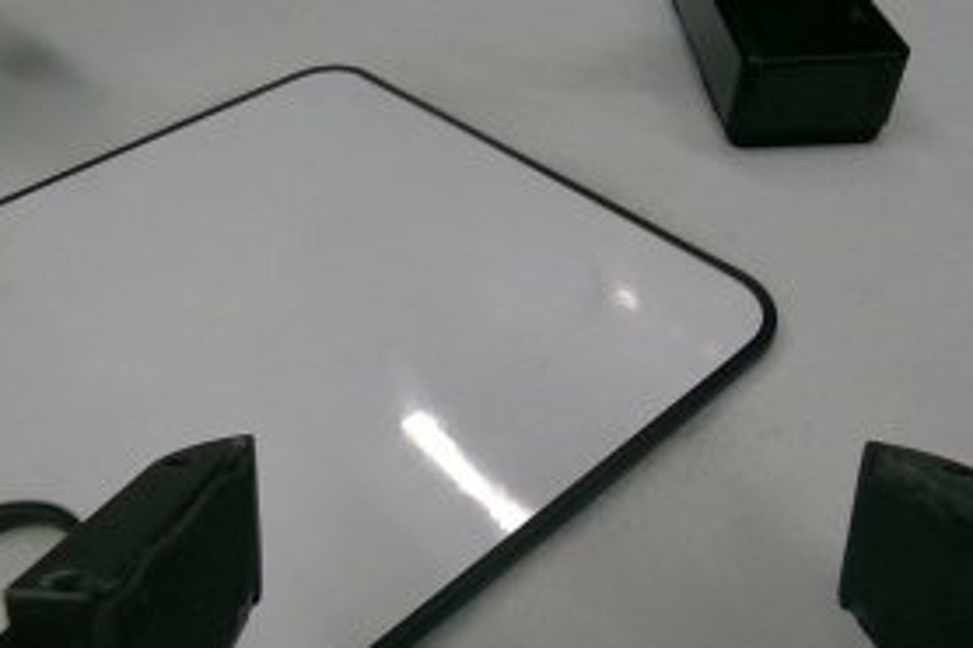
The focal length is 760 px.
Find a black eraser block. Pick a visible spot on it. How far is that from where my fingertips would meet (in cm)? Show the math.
Where the fingertips would meet: at (534, 464), depth ~ 11.2 cm
Black eraser block: at (803, 61), depth ~ 22.0 cm
Forward = object depth - fingertip depth = 22.0 - 11.2 = 10.8 cm
Right of the fingertips ~ 8.7 cm
Down from the fingertips ~ -11.1 cm
Straight-line distance = sqrt(forward**2 + right**2 + down**2) = sqrt(10.8**2 + 8.7**2 + (-11.1)**2) = 17.8 cm
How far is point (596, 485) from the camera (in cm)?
15.7
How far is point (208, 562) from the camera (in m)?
0.08
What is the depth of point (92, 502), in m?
0.16
